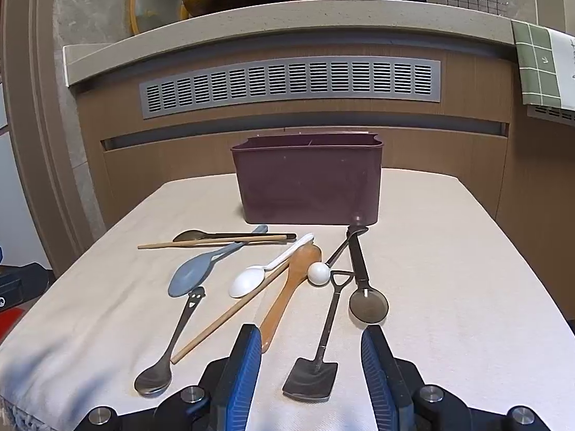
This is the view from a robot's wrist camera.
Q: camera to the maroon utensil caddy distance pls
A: About 38.2 cm.
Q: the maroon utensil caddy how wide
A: About 17.8 cm.
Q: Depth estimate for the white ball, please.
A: About 30.2 cm.
